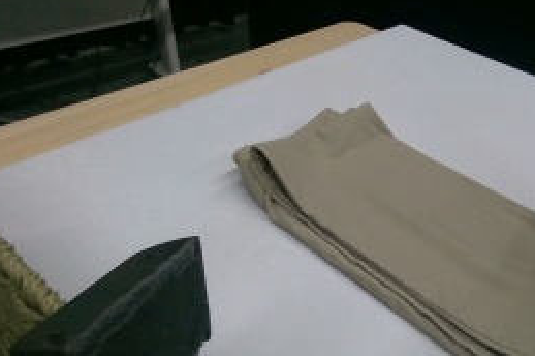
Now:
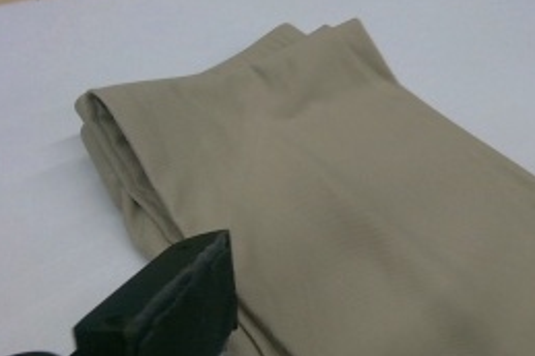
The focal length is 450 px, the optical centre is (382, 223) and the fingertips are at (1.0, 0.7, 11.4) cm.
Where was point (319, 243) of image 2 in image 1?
[366, 213]
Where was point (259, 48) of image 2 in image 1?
[316, 122]
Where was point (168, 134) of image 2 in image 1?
[282, 166]
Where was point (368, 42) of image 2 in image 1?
[375, 115]
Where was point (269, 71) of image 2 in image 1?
[324, 134]
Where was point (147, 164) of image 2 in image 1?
[284, 179]
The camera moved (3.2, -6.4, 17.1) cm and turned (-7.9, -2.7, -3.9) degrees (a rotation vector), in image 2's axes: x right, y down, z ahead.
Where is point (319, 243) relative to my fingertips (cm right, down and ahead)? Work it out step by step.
In image 1: (366, 213)
Lens distortion: small
Without the rotation = (366, 213) rotated by (7.9, 2.7, 3.9) degrees = (390, 150)
Parallax in y = 150 - 243 = -93 px
Pixels from centre = 150 - 223 = -73 px
Depth = (focal length × move down - pixels from centre × move ahead) / parallax = (450 × (-6.4) - (-73) × 17.1) / (-93) = (-2880 - (-1248.3)) / (-93) = -1631.7 / (-93) = 17.5 cm
Right of the camera = (x - centre x) × depth / focal length = (319 - 382) × 17.5 / 450 = -2.5 cm
Down from the camera = (y - centre y) × depth / focal length = (243 - 223) × 17.5 / 450 = 0.8 cm
Offset = (right, down, depth) - fingertips = (-2.5, 0.8, 17.5) - (1.0, 0.7, 11.4) = (-3.5, 0.1, 6.1) cm
Between the fingers? no
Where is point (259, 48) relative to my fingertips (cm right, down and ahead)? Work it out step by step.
In image 1: (316, 122)
Lens distortion: small
Without the rotation = (316, 122) rotated by (7.9, 2.7, 3.9) degrees = (345, 51)
Parallax in x = 345 - 259 = 86 px
Pixels from centre = 345 - 382 = -37 px
Depth = (focal length × move right - pixels from centre × move ahead) / parallax = (450 × 3.2 - (-37) × 17.1) / 86 = (1440 - (-632.7)) / 86 = 2072.7 / 86 = 24.1 cm
Right of the camera = (x - centre x) × depth / focal length = (259 - 382) × 24.1 / 450 = -6.6 cm
Down from the camera = (y - centre y) × depth / focal length = (48 - 223) × 24.1 / 450 = -9.4 cm
Offset = (right, down, depth) - fingertips = (-6.6, -9.4, 24.1) - (1.0, 0.7, 11.4) = (-7.6, -10.1, 12.7) cm
Between the fingers? no
